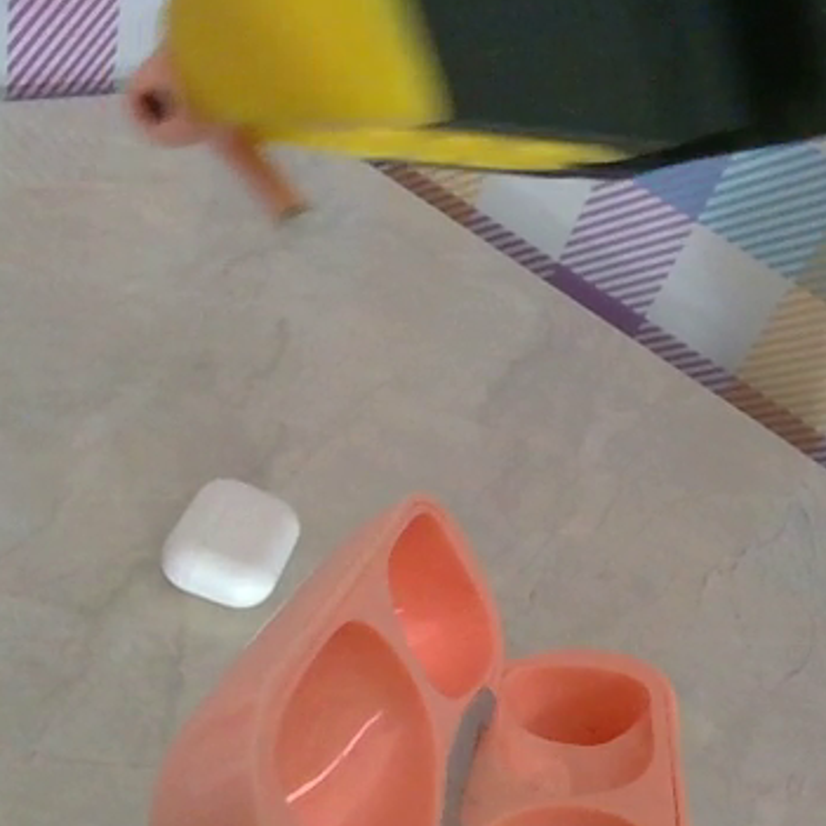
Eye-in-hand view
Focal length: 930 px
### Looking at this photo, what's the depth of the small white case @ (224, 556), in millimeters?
around 355 mm

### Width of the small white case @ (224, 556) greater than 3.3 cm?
yes

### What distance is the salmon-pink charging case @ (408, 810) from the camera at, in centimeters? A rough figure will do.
around 7 cm

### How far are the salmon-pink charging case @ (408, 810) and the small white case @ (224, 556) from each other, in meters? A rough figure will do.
around 0.30 m

